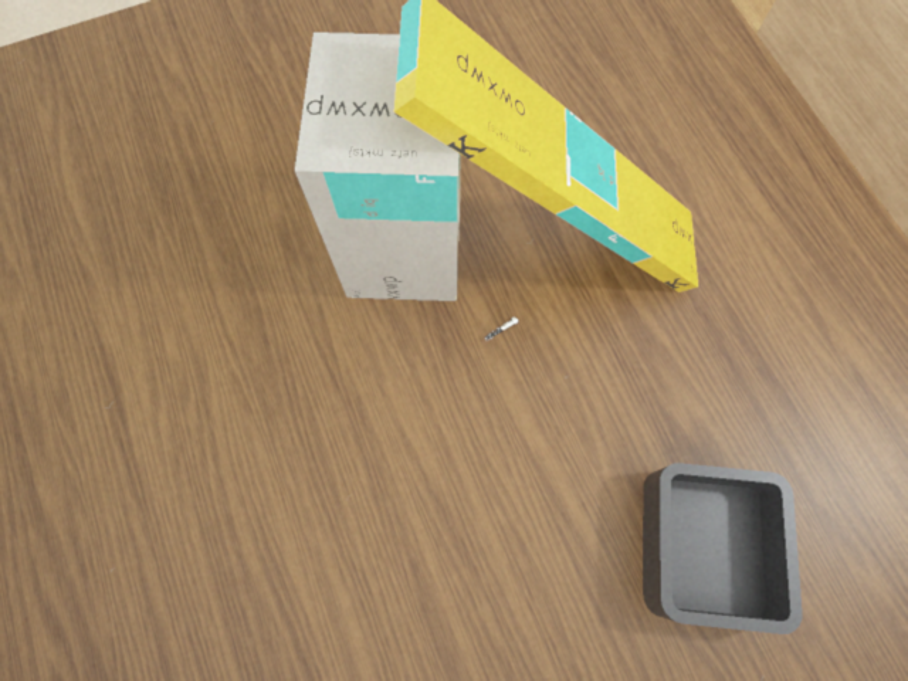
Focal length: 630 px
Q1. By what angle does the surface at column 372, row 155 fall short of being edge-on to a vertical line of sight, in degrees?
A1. 90 deg

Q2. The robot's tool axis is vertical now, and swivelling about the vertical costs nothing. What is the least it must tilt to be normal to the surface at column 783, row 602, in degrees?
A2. 88 deg

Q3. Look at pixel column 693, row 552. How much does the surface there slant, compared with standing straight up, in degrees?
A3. 90 deg

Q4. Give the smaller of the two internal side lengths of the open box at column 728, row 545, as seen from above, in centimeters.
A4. 5 cm

